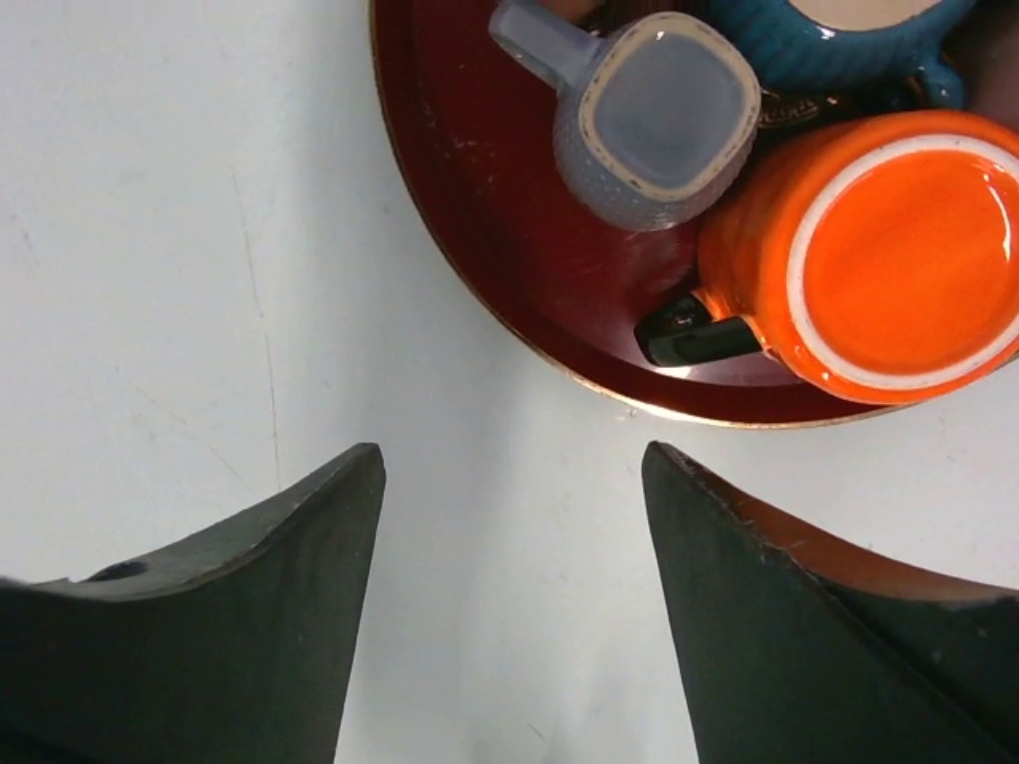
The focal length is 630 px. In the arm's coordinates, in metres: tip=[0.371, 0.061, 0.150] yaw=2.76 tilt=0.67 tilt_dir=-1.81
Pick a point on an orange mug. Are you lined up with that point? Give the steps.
Orange mug: pixel (854, 255)
Spot straight below the gripper: (544, 366)
Offset right in the picture: about 0.090 m
Offset up in the picture: about 0.047 m
Picture right, in the arm's axes = (cos(yaw), sin(yaw)) = (cos(2.76), sin(2.76)) = (-0.928, 0.372)
Picture up, in the arm's axes = (-sin(yaw), cos(yaw)) = (-0.372, -0.928)
Move = offset right * picture right + offset up * picture up = 0.090 * (-0.928, 0.372) + 0.047 * (-0.372, -0.928) = (-0.101, -0.010) m
Goal = tip + move = (0.371, 0.061) + (-0.101, -0.010) = (0.270, 0.051) m
Length of the move = sqrt((-0.101)^2 + (-0.010)^2) = 0.101 m
Lined up (within 0.02 m)? 0.101 >= 0.02, so no
